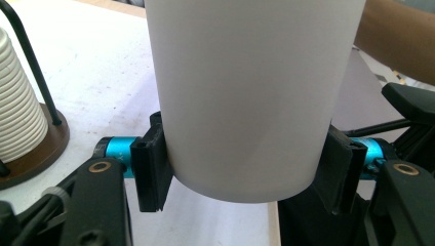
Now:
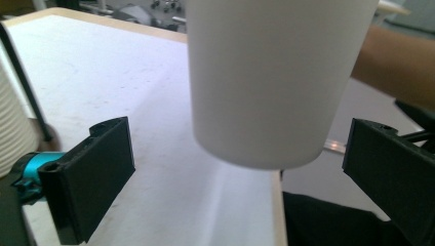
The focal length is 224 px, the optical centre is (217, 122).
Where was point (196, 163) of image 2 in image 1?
hidden
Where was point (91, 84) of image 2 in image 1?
[93, 69]
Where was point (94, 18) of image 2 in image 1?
out of view
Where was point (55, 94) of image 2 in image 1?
[58, 79]
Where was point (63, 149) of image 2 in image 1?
[71, 132]
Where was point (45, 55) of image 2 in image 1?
[44, 38]
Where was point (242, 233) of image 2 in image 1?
[238, 209]
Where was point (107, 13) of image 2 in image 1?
out of view
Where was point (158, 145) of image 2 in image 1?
hidden
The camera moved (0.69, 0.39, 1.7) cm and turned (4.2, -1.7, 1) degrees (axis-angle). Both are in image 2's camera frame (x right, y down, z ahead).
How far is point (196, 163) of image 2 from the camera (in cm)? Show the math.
Same point in image 1: hidden, so can't triangulate
Depth by eye ≈ 24.8 cm
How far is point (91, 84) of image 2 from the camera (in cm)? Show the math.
Same point in image 1: (93, 69)
Lens distortion: small
Corrected for the turn = (93, 69) rotated by (-4.2, 1.7, -1) degrees = (102, 89)
Shift in x = 102 - 91 = 11 px
Pixels from centre = 102 - 217 = -115 px
Depth = (focal length × move right - pixels from centre × move ahead) / shift = (224 × 0.69 - (-115) × 1.7) / 11 = (154.56 - (-195.5)) / 11 = 350.06 / 11 = 31.8 cm
